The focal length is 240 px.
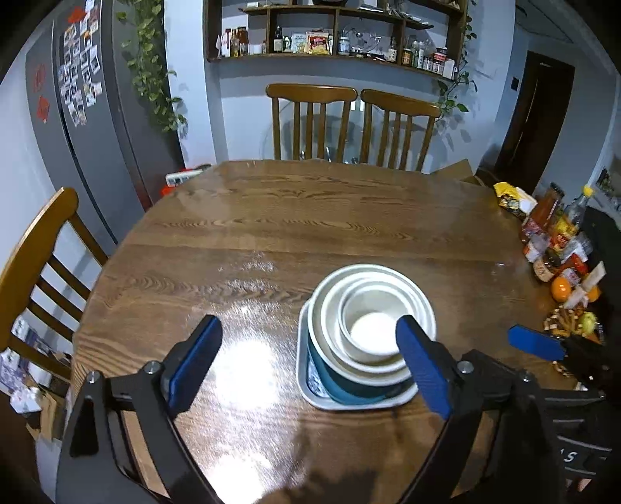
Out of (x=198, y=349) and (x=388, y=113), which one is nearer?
(x=198, y=349)

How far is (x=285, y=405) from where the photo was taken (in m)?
0.230

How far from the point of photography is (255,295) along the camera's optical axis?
12.90 inches

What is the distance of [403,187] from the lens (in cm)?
54.5

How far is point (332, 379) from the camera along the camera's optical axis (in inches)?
8.76

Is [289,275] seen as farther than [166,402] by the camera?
Yes

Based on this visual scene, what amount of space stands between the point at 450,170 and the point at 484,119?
1.501 feet

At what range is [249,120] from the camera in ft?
3.979

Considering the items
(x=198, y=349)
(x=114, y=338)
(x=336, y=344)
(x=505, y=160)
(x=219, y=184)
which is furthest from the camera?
(x=505, y=160)

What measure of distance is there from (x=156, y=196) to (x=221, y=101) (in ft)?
2.165

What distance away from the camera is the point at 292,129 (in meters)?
1.164

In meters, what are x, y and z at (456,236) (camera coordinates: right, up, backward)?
(0.304, 0.038, -0.437)

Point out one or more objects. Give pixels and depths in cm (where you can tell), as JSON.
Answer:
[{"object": "teal-sided bowl", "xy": [342, 384], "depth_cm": 21.9}, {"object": "round wooden table", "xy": [311, 233], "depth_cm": 41.7}, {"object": "grey fridge", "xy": [89, 116]}, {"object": "square white plate", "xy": [338, 405], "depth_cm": 21.9}]

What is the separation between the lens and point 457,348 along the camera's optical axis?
276 millimetres

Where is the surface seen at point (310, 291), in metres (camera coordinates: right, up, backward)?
(-0.002, -0.053, -0.337)

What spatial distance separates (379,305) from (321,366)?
90mm

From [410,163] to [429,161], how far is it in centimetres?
16.1

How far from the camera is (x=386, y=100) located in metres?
0.946
